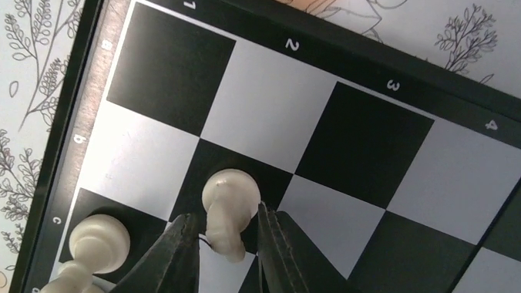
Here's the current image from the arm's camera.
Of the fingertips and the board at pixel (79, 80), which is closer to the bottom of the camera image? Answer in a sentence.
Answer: The fingertips are nearer the bottom of the camera image than the board at pixel (79, 80).
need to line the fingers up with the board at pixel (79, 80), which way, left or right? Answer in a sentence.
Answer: To reach the board, the hand has to go left.
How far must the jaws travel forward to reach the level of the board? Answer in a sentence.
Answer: Only counting the approach direction, the board is forward of the fingertip plane by 24 mm.
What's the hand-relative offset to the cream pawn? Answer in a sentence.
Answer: The hand-frame displacement from the fingertips to the cream pawn is 2 mm left, 7 mm up and 7 mm forward.
